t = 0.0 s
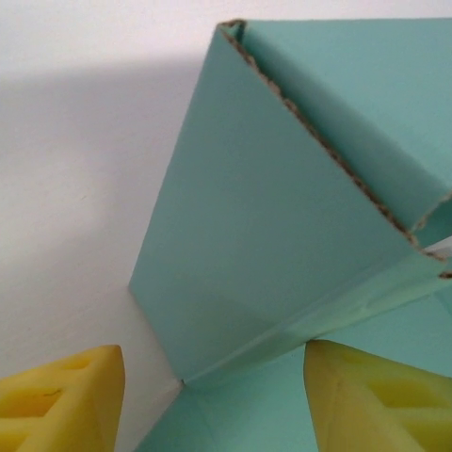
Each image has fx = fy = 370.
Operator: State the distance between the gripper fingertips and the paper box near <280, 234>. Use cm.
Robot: About 4.8 cm.
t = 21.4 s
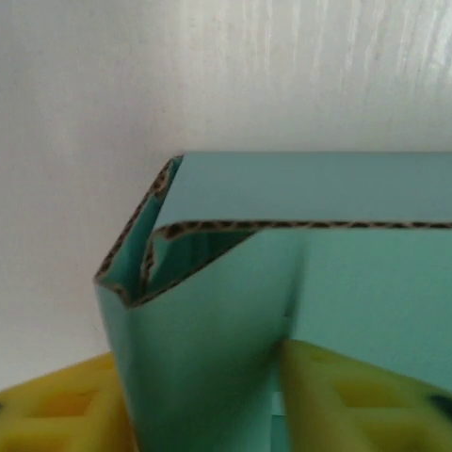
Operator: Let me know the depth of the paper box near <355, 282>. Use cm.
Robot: About 9.5 cm.
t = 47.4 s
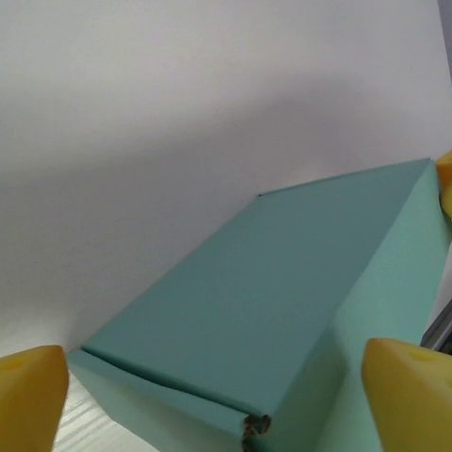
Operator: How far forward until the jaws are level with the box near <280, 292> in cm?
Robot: About 3.2 cm.
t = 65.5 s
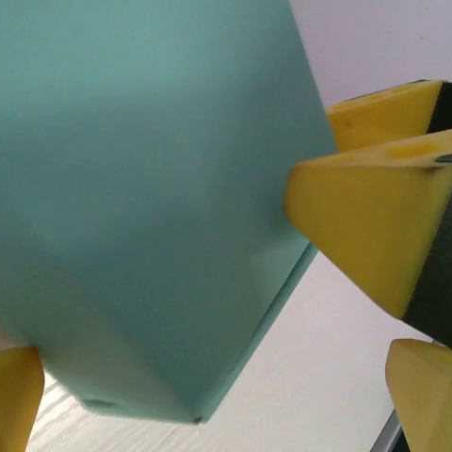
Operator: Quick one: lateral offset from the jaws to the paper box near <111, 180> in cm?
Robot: Left 2.0 cm.
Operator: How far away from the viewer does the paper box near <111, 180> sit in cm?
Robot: About 7.6 cm.
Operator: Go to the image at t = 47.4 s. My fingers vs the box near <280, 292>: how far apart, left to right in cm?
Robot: Right 2.4 cm.
